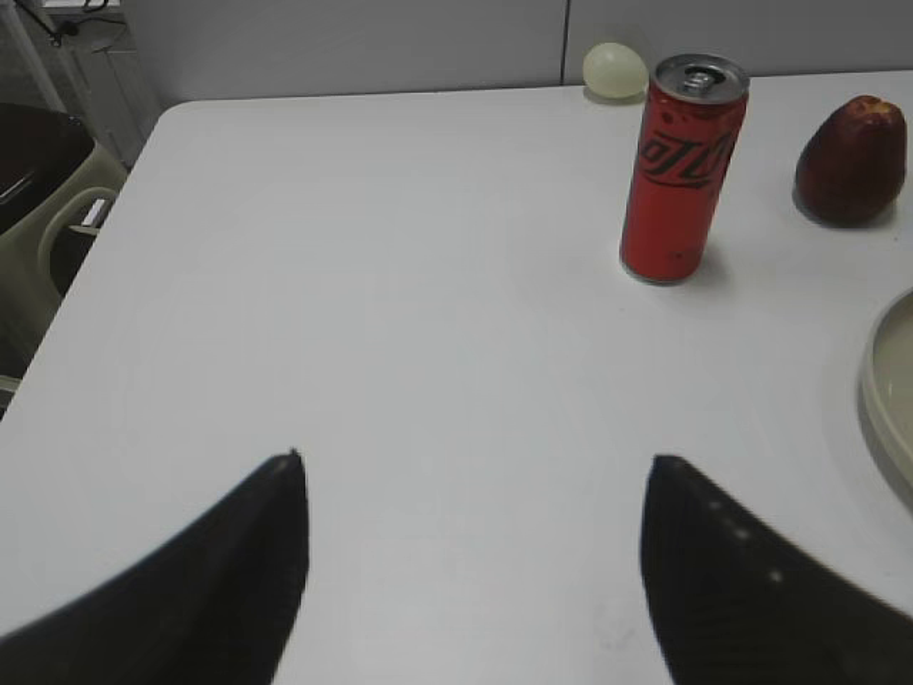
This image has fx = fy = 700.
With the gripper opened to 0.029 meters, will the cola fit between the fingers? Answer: no
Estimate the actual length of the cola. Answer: 0.143 meters
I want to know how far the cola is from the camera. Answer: 0.394 meters
